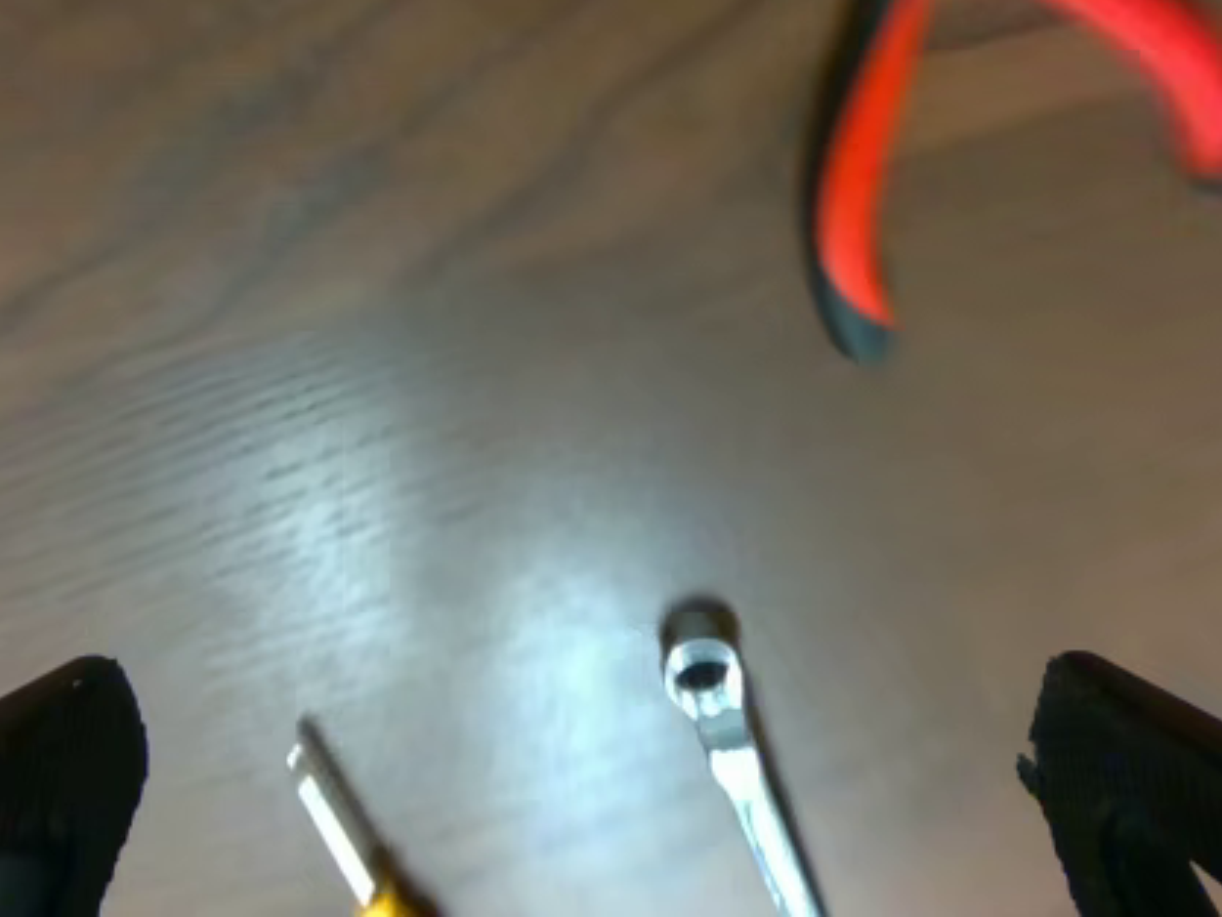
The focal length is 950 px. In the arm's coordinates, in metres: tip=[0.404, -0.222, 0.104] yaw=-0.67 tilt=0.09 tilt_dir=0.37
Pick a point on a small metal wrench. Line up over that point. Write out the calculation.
Small metal wrench: pixel (731, 725)
Going straight down, the gripper lands at: (548, 363)
Error right in the picture ≈ 0.044 m
Error up in the picture ≈ -0.090 m
Picture right, in the arm's axes = (cos(yaw), sin(yaw)) = (cos(-0.67), sin(-0.67)) = (0.784, -0.621)
Picture up, in the arm's axes = (-sin(yaw), cos(yaw)) = (0.621, 0.784)
Move = error right × picture right + error up × picture up = 0.044 × (0.784, -0.621) + (-0.090) × (0.621, 0.784) = (-0.021, -0.098) m
Goal = tip + move = (0.404, -0.222) + (-0.021, -0.098) = (0.383, -0.320) m
Distance to move = √((-0.021)² + (-0.098)²) = 0.100 m
Lined up before moving (within 0.02 m)? 0.100 ≥ 0.02, so no
